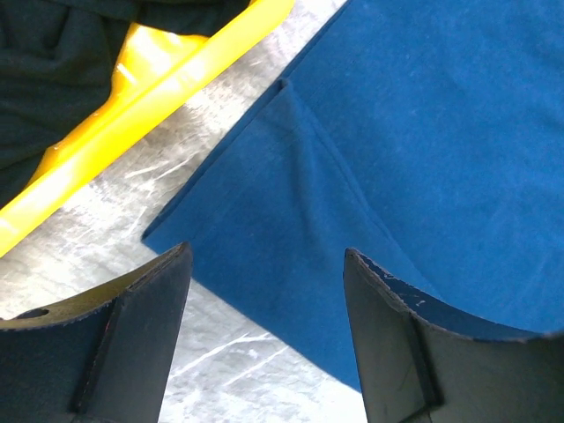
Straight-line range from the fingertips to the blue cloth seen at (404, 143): one hundred forty-six millimetres.
